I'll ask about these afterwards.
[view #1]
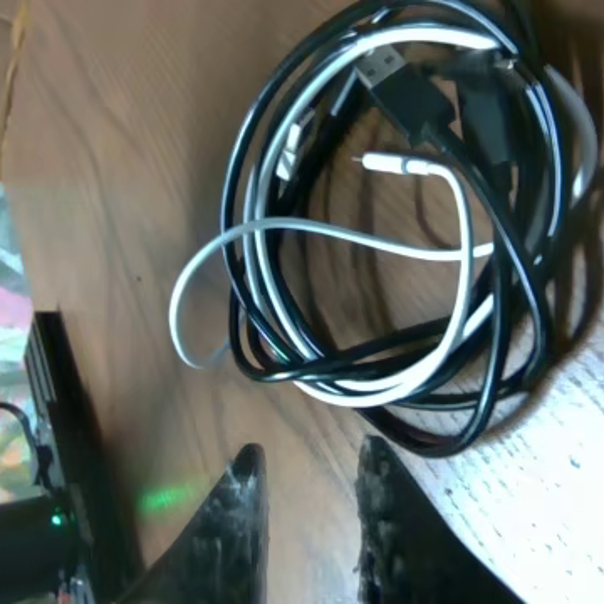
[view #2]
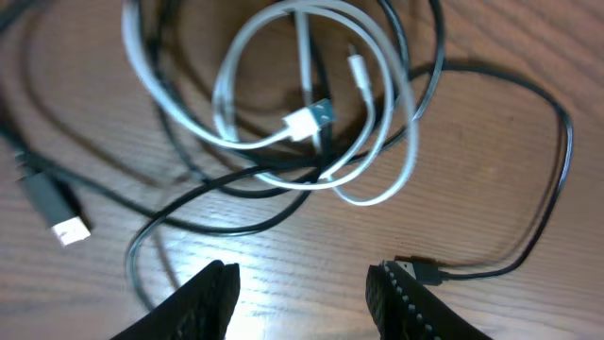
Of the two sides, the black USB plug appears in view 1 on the right.
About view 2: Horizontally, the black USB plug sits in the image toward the left.
